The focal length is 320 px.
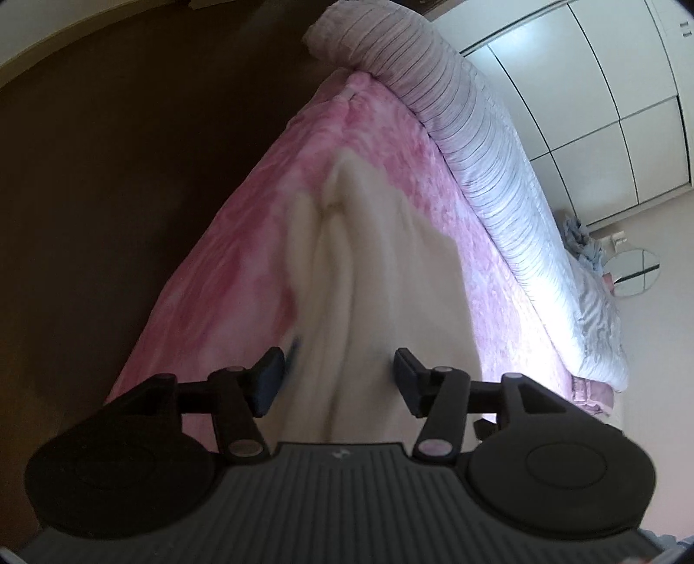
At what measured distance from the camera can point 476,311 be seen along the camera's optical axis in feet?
1.427

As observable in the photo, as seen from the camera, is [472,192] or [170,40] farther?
[170,40]

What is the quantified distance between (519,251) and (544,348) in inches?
13.00

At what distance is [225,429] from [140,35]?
125.7cm

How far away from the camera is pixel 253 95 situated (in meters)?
1.015

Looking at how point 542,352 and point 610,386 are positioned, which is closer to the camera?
point 542,352

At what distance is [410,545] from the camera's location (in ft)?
0.120

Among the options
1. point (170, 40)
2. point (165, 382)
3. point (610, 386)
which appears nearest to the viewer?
point (165, 382)

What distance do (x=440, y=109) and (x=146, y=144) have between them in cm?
71.7

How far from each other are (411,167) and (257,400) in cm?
38.9

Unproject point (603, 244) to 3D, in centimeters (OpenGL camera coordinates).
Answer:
(202.8, 28.7, -189.1)

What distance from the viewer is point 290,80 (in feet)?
3.861

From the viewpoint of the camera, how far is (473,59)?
1356 mm

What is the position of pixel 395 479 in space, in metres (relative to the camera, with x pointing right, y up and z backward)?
(0.010, -0.037, -0.053)

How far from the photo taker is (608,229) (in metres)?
1.897

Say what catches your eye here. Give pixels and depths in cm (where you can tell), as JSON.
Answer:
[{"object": "small round glass table", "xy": [633, 273]}, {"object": "cream fuzzy garment", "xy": [373, 278]}, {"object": "striped grey-white duvet", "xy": [477, 143], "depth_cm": 50.3}, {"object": "pink blanket", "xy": [234, 260]}]

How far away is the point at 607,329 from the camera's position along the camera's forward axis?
1.184m

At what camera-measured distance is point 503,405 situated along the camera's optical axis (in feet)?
0.253
